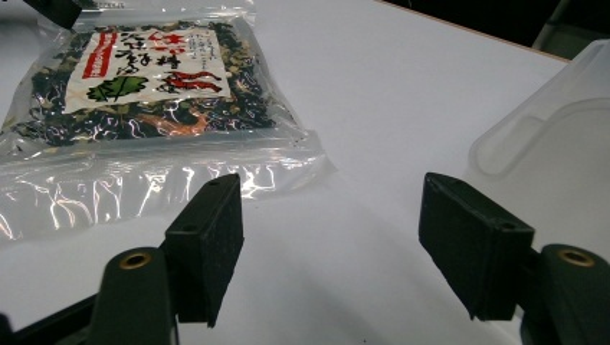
Operator: Determine whether the spot at pixel x=528, y=124 is positioned farther from the camera than the spot at pixel x=130, y=89. (yes/no)
Robot: yes
Operator: Which is the more faraway one, the spot at pixel x=446, y=305 or the spot at pixel x=154, y=109? Answer in a sentence.
Robot: From the camera's viewpoint, the farther of the spot at pixel x=446, y=305 and the spot at pixel x=154, y=109 is the spot at pixel x=154, y=109.
Operator: Could you check if the spot at pixel x=35, y=128 is closer to the camera than 40 centimetres? (yes/no)
Robot: yes
Operator: quick check: the spot at pixel x=417, y=309 or the spot at pixel x=216, y=19 closer to cam? Answer in a sentence.
Robot: For the spot at pixel x=417, y=309 versus the spot at pixel x=216, y=19, closer to the camera is the spot at pixel x=417, y=309.
